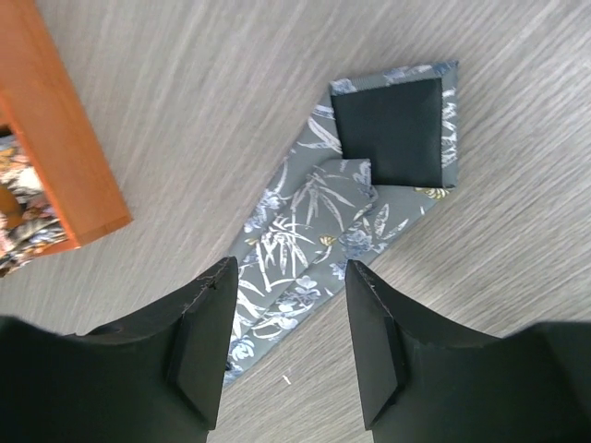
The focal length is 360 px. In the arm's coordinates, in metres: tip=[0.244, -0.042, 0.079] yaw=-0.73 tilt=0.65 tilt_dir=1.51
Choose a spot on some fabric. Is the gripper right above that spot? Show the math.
Fabric: at (320, 216)
Spot straight below the gripper: (336, 218)
Gap right in the picture ≈ -0.010 m
Gap up in the picture ≈ -0.001 m
Picture right, in the arm's axes = (cos(yaw), sin(yaw)) = (cos(-0.73), sin(-0.73)) = (0.745, -0.667)
Picture up, in the arm's axes = (-sin(yaw), cos(yaw)) = (0.667, 0.745)
Move = gap right × picture right + gap up × picture up = -0.010 × (0.745, -0.667) + (-0.001) × (0.667, 0.745) = (-0.008, 0.006) m
New position = tip + move = (0.244, -0.042) + (-0.008, 0.006) = (0.236, -0.036) m
Distance to move = √((-0.008)² + 0.006²) = 0.010 m
Lined up (within 0.02 m)? 0.010 < 0.02, so yes
